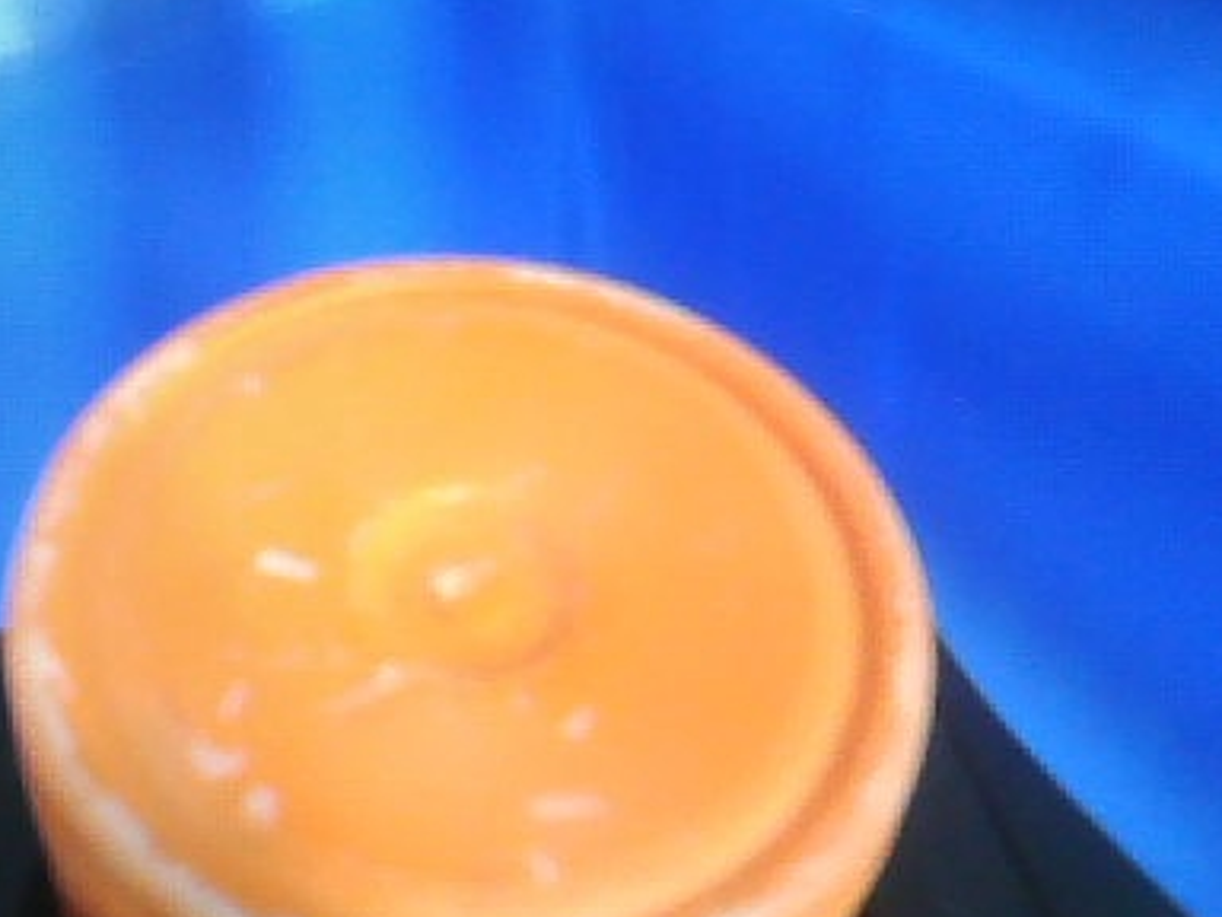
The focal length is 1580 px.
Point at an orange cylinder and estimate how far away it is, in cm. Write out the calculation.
Location: (469, 632)
Edge pixels: (11, 686), (930, 686)
Size in the image = 930 − 11 = 919 px
Actual size ≈ 4.8 cm
Distance from the camera = focal length × actual size ÷ size in the image = 1580 × 4.8 ÷ 919 = 8.3 cm
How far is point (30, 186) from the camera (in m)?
0.40
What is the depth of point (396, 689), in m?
0.08
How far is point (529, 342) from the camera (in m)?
0.10
